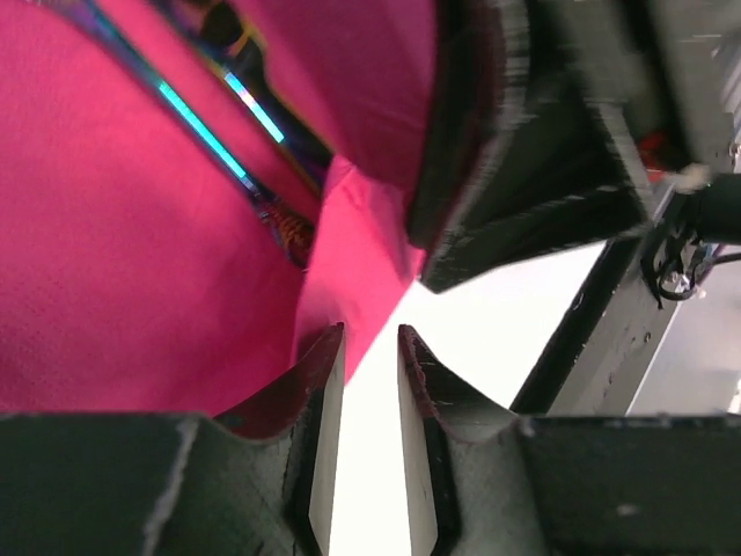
For the next grasp on the utensils at (x=208, y=133), shift left or shift right?

Left.

How far apart sideways are the gripper tips and the napkin at (x=116, y=266), and in what direction (cm)?

7.2 centimetres to the left.

How far forward must the end effector still travel before its fingertips come level with the utensils at (x=208, y=133) (cm)?

Around 4.1 centimetres.

